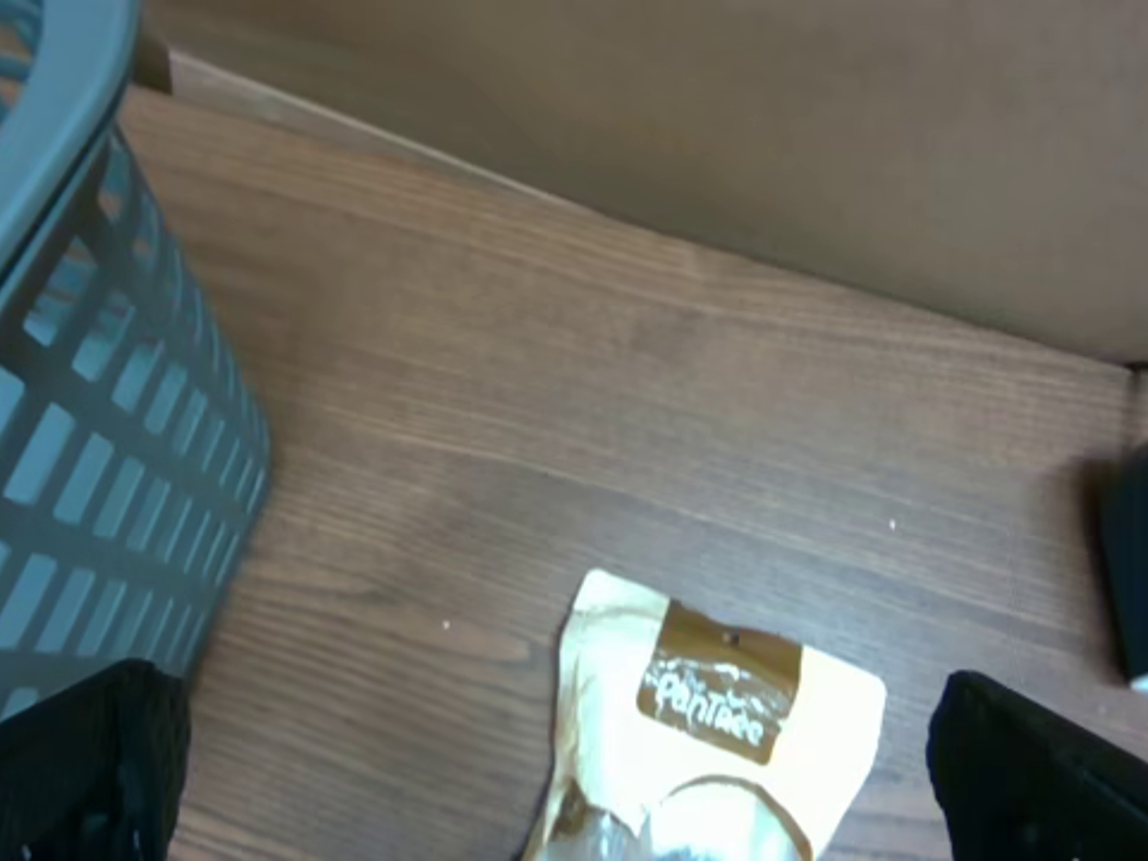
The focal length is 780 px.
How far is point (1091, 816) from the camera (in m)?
0.07
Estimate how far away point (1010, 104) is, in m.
0.33
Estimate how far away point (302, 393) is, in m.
0.43
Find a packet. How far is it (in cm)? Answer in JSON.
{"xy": [721, 721], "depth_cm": 36.1}
